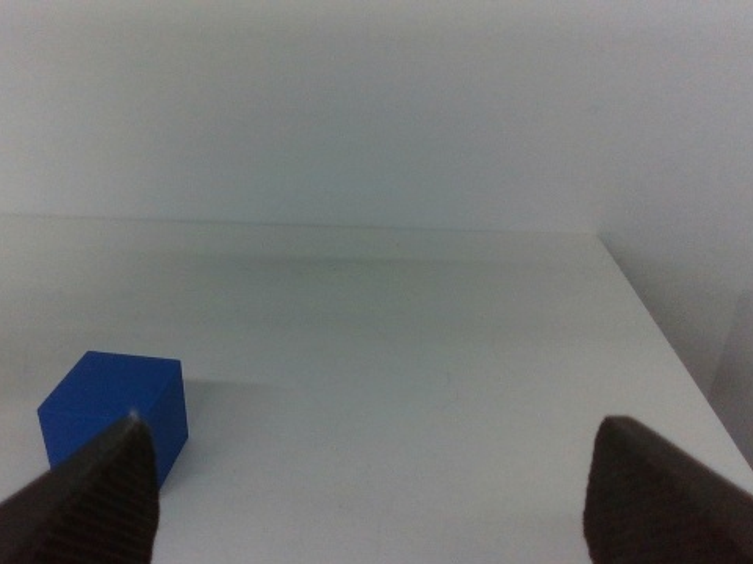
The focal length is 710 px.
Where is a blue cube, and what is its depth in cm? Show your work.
Pixel: (113, 386)
Edge pixels: (38, 409), (185, 424)
Apparent size = sqrt((185 - 38)**2 + (424 - 409)**2) = 148 px
True size ~ 7.2 cm
Distance = focal length * true size / apparent size = 710 * 7.2 / 148 = 34.5 cm
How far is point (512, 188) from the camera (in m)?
0.63
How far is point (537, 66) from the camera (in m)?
0.58
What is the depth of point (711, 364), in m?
0.70
